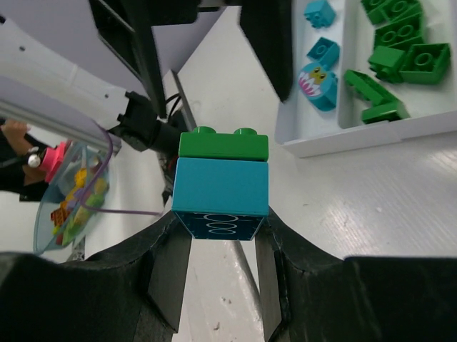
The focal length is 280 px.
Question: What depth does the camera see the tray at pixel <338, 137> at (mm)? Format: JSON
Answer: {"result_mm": 292}

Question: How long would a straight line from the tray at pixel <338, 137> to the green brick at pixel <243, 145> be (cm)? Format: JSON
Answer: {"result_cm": 22.0}

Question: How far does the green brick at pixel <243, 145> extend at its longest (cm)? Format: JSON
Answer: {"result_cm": 3.2}

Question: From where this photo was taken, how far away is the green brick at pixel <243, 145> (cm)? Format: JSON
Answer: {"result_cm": 10.1}

